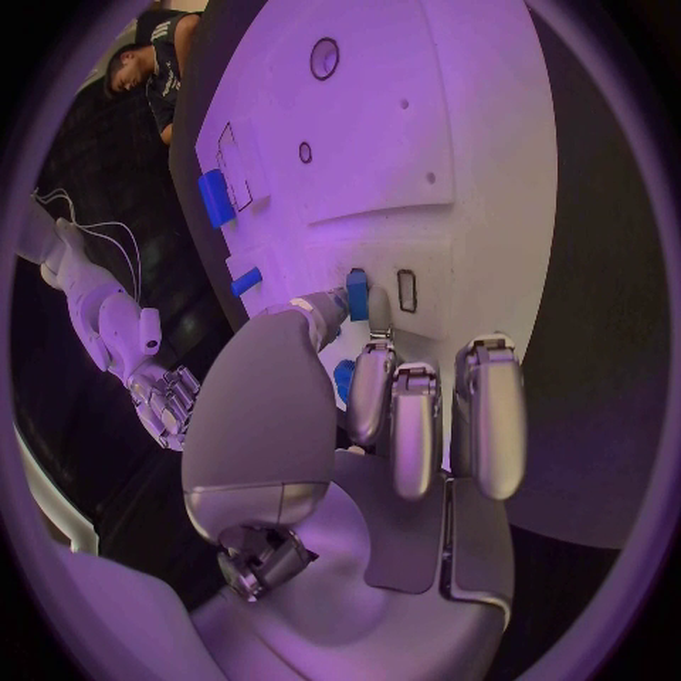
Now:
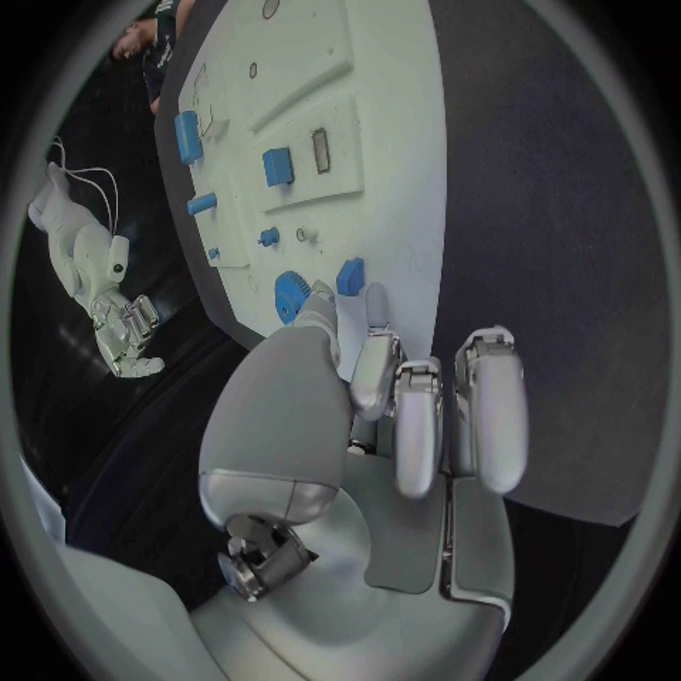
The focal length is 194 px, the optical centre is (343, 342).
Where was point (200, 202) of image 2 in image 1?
[244, 281]
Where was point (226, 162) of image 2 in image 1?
[270, 239]
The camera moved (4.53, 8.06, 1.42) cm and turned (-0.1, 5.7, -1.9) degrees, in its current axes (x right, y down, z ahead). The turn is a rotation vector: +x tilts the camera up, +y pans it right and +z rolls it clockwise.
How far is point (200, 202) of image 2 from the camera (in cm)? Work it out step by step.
Same point in image 1: (244, 281)
Lens distortion: too large to triangulate
Depth ≈ 18.1 cm
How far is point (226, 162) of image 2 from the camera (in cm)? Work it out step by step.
Same point in image 1: (270, 239)
Lens distortion: too large to triangulate
Depth ≈ 16.9 cm
